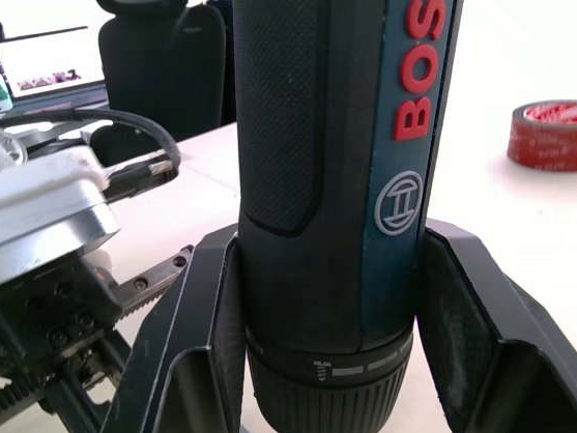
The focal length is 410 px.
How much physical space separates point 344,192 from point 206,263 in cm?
2.9

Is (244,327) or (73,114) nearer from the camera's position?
(244,327)

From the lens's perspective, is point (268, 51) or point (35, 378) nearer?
point (268, 51)

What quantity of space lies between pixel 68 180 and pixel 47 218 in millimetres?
12

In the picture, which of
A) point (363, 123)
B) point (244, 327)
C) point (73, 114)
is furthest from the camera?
point (73, 114)

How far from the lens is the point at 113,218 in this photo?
11.6cm

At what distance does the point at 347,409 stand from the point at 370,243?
39mm

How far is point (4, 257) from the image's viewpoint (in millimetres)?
98

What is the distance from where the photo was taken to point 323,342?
0.077 m

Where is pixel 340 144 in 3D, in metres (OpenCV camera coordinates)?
(0.008, -0.011, 0.063)

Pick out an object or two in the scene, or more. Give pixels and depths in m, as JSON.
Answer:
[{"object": "screwdriver", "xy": [339, 162], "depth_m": 0.064}]

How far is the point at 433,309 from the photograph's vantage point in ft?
0.250

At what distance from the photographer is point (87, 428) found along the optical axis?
12.5 centimetres

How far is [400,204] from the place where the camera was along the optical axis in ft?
0.226

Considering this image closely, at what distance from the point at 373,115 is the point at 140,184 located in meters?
0.108

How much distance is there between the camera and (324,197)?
0.216 feet

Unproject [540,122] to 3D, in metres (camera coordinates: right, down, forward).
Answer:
(0.245, -0.091, 0.392)

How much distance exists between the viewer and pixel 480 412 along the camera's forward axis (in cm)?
6.3
